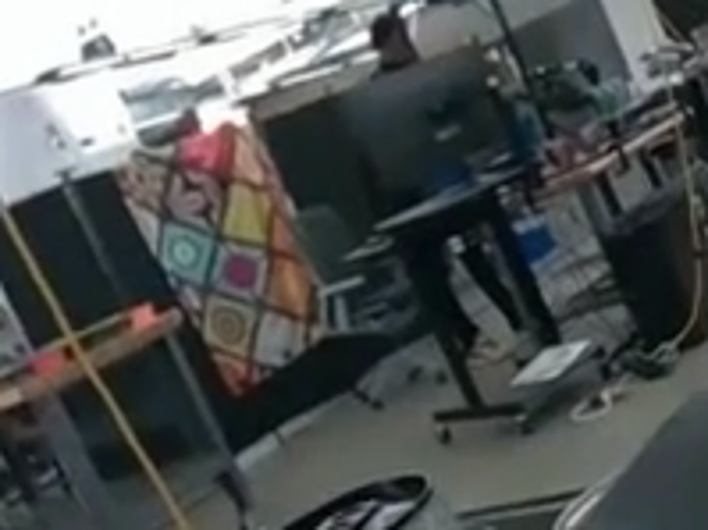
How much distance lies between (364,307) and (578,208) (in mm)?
1165

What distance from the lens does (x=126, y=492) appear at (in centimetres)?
440.1

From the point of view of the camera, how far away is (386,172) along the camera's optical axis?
4.40 m

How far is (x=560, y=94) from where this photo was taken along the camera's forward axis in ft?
16.53

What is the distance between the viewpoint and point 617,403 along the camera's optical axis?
157.86 inches

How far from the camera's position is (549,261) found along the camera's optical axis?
16.235 ft

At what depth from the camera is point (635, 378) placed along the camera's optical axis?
4.23m

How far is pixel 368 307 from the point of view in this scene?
17.985 ft

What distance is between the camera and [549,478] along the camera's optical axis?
11.920 feet

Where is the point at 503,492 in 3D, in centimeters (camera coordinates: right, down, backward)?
(48.8, 73.7, -374.2)

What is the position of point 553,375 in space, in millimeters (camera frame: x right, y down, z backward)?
(766, 424, -4394)

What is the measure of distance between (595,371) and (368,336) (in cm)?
144.3

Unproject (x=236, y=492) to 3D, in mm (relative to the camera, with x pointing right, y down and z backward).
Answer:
(-427, 892, -4777)

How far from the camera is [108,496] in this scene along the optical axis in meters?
4.34

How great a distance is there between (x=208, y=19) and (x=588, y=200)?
1838mm
